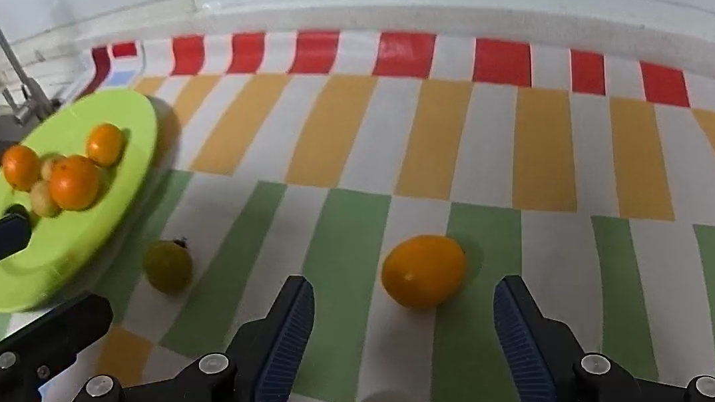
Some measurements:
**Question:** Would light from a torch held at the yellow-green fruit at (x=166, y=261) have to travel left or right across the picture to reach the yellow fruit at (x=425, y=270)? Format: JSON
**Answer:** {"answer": "right"}

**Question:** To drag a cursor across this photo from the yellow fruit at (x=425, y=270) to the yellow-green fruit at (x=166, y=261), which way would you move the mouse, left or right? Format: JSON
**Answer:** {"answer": "left"}

